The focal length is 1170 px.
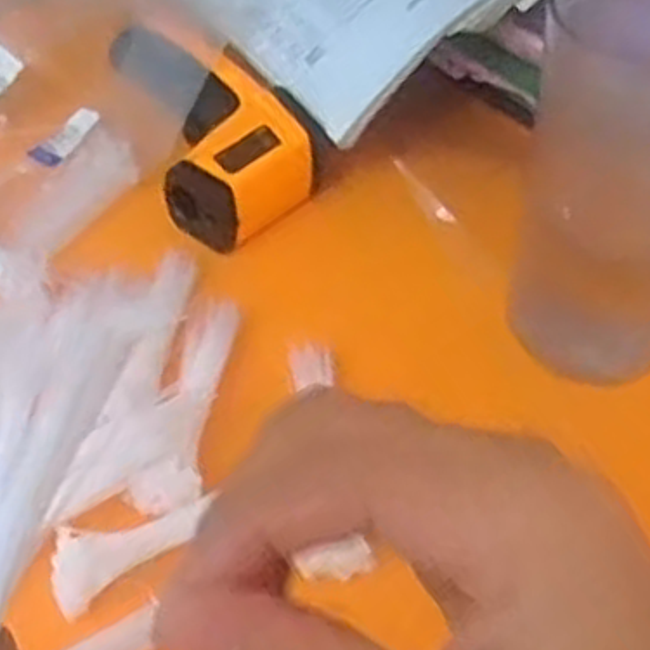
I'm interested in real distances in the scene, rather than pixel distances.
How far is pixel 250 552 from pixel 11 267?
11.66 inches

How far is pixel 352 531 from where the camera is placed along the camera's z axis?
8.50 inches

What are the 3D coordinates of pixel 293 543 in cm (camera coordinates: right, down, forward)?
(-0.6, 3.9, 21.6)

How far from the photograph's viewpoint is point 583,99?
19.66 inches

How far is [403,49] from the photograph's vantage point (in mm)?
509

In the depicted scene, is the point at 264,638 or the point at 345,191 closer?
the point at 264,638

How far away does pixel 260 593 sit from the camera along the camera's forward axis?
8.49 inches

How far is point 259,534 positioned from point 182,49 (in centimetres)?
39.2

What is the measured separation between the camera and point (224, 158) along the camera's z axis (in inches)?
19.67

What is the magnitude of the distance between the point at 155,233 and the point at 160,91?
0.295 feet

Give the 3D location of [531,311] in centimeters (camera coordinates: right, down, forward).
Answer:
(8.3, -0.6, 48.3)

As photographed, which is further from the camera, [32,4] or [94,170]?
[32,4]

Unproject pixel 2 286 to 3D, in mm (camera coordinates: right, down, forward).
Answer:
(-133, -15, 472)

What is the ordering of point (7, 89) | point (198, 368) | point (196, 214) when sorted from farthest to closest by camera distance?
1. point (7, 89)
2. point (196, 214)
3. point (198, 368)

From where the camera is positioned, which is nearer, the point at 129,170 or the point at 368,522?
the point at 368,522

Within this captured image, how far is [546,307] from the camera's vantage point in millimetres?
478

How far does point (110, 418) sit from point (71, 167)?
0.164 meters

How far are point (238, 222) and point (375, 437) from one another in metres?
0.281

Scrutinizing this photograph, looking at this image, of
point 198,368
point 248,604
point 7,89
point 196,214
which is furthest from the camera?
point 7,89

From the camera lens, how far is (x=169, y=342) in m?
0.458

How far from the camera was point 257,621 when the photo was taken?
216 millimetres

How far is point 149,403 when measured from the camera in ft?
1.412

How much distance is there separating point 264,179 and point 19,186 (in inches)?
4.65
